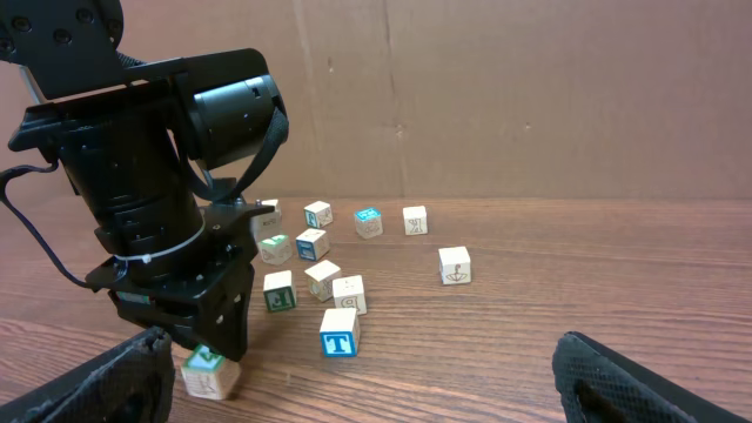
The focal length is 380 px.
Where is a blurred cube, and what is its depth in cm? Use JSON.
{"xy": [210, 376], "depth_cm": 28.5}
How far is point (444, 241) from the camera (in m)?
0.501
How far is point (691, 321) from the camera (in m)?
0.327
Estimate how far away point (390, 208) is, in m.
0.613
